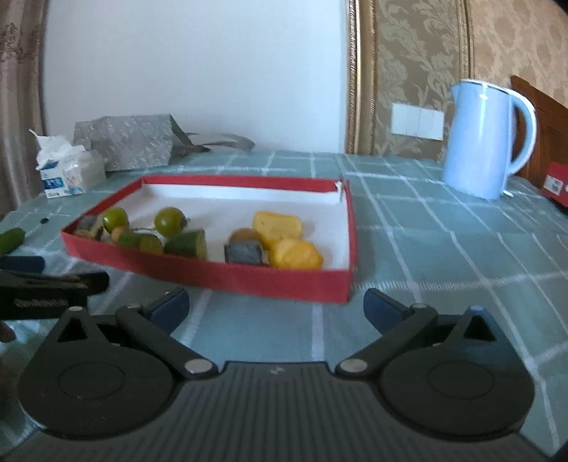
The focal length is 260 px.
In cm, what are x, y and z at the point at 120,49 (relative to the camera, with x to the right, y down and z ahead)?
(-56.2, -63.5, 67.5)

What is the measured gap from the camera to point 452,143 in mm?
450

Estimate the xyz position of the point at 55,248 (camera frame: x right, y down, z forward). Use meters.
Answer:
(-0.296, 0.031, 0.264)

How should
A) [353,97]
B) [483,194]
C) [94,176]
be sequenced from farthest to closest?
[353,97] > [94,176] > [483,194]

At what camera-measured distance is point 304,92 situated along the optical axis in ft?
2.408

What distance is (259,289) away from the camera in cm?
20.5

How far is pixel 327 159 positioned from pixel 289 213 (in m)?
0.310

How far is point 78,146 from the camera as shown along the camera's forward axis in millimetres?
423

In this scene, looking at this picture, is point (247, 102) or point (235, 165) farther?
point (247, 102)

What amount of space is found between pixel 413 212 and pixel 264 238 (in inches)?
9.11

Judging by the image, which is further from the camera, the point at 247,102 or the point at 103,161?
the point at 247,102

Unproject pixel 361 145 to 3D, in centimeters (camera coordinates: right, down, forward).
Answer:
(24.1, -22.4, 69.7)

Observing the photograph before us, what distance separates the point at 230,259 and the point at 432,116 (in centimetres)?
74.5

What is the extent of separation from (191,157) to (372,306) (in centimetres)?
59.2

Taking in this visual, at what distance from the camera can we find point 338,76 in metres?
0.702

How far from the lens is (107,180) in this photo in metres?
0.507

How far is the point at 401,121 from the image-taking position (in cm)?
65.7

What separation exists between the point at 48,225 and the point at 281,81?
0.714 metres

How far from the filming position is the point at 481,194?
1.346ft

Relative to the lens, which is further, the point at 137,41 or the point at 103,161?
the point at 137,41

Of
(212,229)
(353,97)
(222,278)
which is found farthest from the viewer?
(353,97)

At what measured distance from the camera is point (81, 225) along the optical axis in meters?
0.248

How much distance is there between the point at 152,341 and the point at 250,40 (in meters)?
0.852
